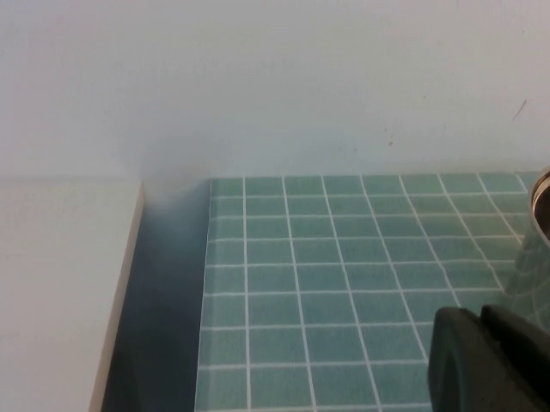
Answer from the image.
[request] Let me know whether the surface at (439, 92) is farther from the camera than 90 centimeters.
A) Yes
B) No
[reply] B
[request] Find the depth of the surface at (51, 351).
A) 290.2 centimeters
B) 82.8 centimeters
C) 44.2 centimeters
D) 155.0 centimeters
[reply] C
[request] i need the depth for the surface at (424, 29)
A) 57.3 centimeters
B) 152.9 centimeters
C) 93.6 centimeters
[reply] A
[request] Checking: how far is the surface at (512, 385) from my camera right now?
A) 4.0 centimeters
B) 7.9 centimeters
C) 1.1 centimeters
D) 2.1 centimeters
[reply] B
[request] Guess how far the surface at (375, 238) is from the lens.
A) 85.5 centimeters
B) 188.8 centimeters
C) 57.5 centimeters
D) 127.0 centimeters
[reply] C
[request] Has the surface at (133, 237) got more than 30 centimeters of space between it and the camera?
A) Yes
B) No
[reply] A
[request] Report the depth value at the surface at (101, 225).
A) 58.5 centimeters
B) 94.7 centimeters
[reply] A
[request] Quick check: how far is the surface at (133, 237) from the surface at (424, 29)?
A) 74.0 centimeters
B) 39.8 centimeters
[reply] B
